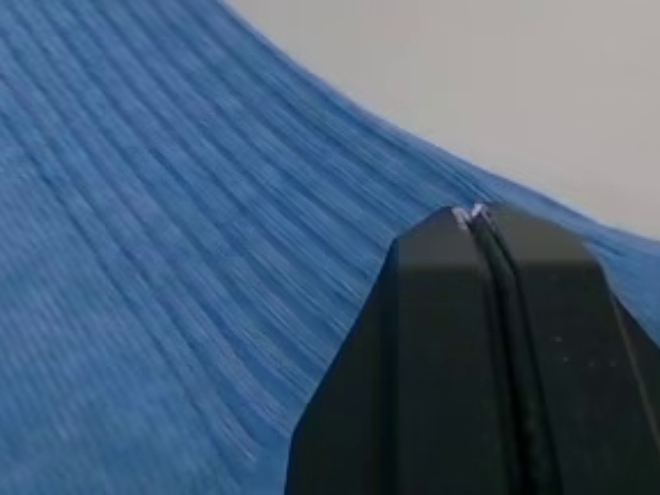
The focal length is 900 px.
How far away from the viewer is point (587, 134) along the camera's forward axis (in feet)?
0.349

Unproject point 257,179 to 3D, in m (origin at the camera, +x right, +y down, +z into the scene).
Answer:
(-0.009, -0.008, 0.110)

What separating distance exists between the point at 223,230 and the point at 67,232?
0.061ft

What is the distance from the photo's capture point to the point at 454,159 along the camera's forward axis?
107mm

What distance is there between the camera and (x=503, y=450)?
61 mm

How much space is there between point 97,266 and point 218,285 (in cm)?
1.5

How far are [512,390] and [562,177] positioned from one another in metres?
0.043

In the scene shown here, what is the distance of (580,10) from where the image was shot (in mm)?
116

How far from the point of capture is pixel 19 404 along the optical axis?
9.8 cm

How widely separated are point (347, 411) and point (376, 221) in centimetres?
4.0

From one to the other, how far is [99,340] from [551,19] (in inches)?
2.73

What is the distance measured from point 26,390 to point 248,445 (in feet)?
0.081

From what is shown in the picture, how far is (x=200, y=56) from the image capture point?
0.119 metres

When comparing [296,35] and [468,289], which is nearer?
[468,289]

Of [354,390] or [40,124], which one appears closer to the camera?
[354,390]

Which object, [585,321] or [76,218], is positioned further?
[76,218]

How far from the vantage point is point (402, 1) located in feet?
0.391

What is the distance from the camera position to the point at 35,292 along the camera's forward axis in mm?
105

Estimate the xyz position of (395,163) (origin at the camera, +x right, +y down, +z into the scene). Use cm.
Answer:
(0.8, -1.0, 10.7)

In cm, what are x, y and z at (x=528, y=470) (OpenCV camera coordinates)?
(1.3, 1.5, 6.2)

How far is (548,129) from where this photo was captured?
107mm
